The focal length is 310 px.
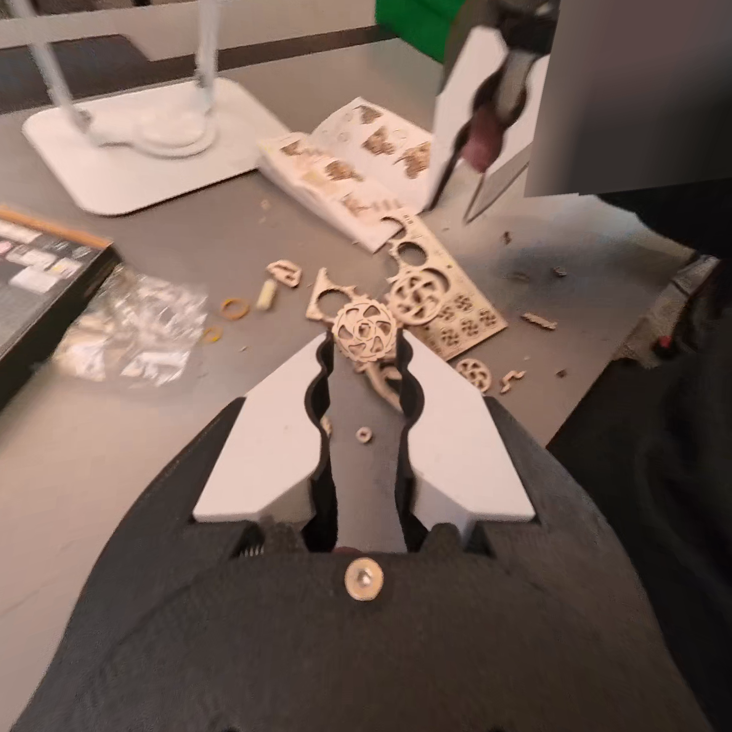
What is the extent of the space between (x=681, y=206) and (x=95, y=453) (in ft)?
1.690

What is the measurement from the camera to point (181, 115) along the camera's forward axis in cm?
33.2

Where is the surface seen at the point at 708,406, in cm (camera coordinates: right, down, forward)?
(19.5, 2.3, 17.5)

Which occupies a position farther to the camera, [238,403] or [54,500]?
[54,500]

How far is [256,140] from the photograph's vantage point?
34.4 cm

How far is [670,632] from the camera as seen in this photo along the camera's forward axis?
13.6 centimetres

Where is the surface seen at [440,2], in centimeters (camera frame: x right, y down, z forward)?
(11.0, -53.4, 45.1)

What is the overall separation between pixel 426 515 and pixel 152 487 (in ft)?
0.202

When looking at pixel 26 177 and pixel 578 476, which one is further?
pixel 26 177

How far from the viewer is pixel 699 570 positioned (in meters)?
0.135

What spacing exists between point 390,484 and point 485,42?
11.05 inches

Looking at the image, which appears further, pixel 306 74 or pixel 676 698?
pixel 306 74

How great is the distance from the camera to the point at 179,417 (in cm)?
21.2

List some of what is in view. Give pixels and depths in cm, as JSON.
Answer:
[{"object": "open booklet", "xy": [356, 158], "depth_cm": 35.2}, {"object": "wooden gear wheel", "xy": [363, 336], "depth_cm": 15.2}]

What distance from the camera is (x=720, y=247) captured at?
0.298m

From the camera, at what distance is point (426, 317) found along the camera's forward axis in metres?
0.182

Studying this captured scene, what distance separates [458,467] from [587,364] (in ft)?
0.942

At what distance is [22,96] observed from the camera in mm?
319
